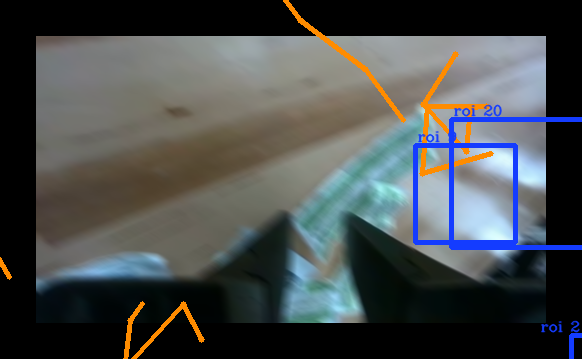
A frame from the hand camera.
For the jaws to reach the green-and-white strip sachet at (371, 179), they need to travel 1 inch to the right, 1 inch up and 1 inch forward.
